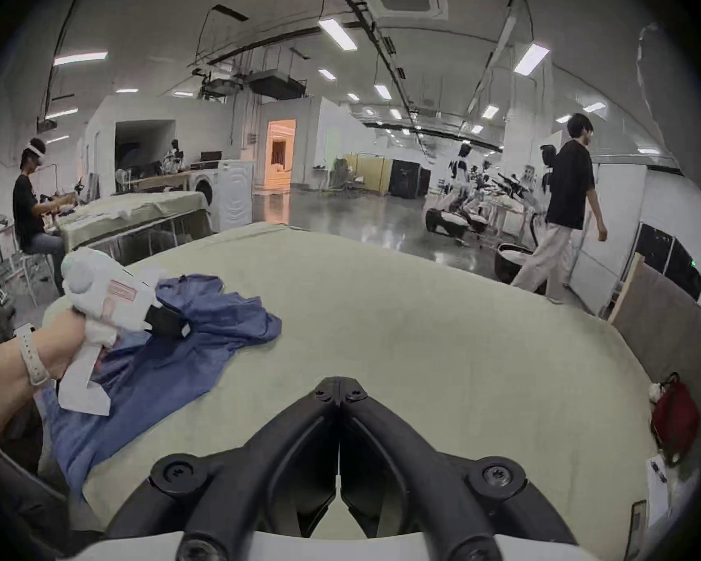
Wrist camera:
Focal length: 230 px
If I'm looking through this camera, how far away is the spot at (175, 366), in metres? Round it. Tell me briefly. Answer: Looking through the camera, the spot at (175, 366) is about 0.31 metres away.
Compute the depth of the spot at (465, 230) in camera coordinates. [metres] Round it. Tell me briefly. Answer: The camera is separated from the spot at (465, 230) by 3.34 metres.
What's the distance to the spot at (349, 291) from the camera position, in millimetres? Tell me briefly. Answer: The distance from the camera to the spot at (349, 291) is 632 millimetres.
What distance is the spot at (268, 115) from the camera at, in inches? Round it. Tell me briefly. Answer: The estimated depth of the spot at (268, 115) from the camera is 238 inches.
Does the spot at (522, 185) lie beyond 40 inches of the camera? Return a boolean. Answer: true
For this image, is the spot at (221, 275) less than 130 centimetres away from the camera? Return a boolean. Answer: true
